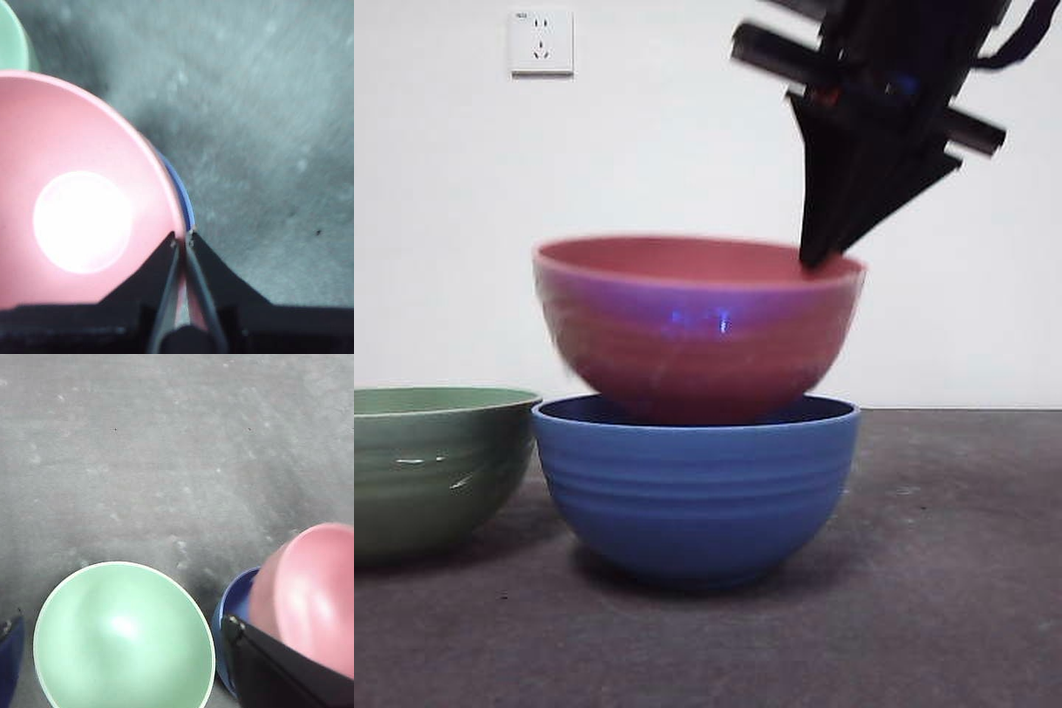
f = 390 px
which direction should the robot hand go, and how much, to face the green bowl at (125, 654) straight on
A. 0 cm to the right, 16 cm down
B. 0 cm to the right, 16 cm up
A
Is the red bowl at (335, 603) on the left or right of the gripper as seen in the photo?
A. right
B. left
A
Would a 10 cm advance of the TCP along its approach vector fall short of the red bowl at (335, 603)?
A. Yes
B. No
A
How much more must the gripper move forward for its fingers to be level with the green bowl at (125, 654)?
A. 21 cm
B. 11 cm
A
